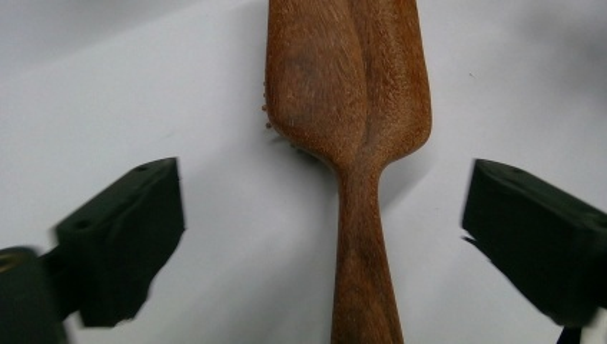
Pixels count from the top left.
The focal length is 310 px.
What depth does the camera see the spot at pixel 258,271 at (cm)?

13.7

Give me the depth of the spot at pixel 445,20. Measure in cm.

24.4

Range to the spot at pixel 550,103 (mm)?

223

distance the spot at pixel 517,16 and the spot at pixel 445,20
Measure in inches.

3.0

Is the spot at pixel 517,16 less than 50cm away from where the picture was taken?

yes

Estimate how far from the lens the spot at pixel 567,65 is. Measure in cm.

24.8

